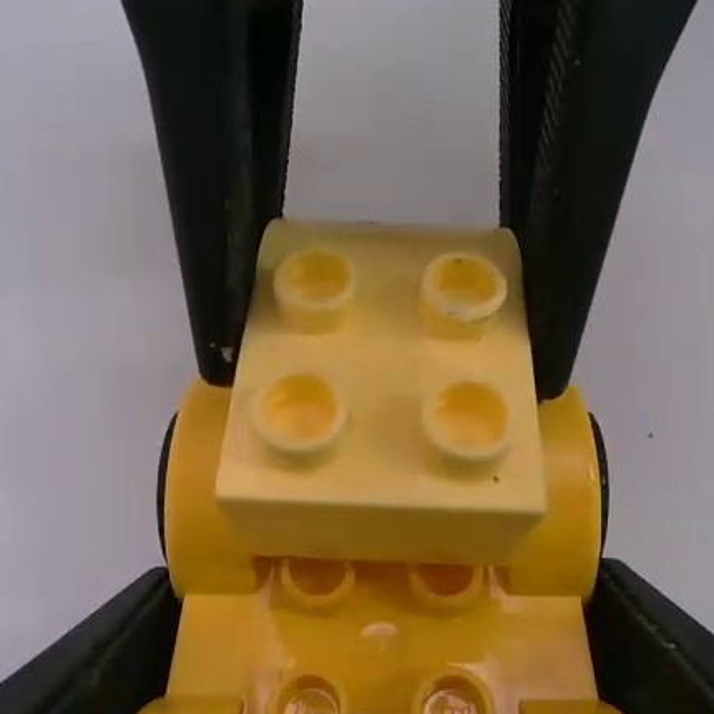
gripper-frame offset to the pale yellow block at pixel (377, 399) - left 0 cm, then up 4 cm, then back 1 cm
